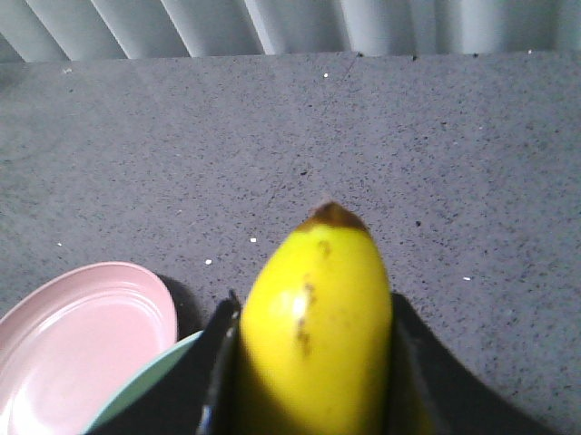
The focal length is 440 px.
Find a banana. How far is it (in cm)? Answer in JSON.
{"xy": [313, 364], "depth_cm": 8.8}
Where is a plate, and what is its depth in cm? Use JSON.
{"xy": [89, 328], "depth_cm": 38.0}
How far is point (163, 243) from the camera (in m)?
0.432
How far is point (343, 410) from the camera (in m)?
0.088
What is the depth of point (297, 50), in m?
0.600
